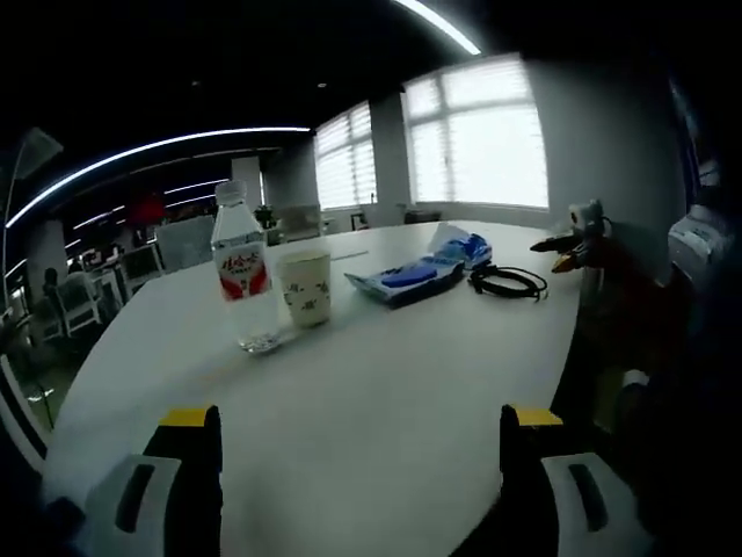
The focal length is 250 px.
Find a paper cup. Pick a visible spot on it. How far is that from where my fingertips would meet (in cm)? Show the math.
Where the fingertips would meet: pixel (361, 390), depth ~ 12.4 cm
Paper cup: pixel (306, 286), depth ~ 27.0 cm
Forward = object depth - fingertip depth = 27.0 - 12.4 = 14.6 cm
Right of the fingertips ~ -6.4 cm
Down from the fingertips ~ -6.1 cm
Straight-line distance = sqrt(forward**2 + right**2 + down**2) = sqrt(14.6**2 + (-6.4)**2 + (-6.1)**2) = 17.1 cm
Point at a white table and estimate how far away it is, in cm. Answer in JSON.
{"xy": [382, 384], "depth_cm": 18.8}
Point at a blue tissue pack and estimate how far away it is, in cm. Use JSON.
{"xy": [462, 246], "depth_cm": 48.7}
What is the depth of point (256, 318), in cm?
22.8
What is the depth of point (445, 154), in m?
2.452
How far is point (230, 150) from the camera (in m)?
4.255
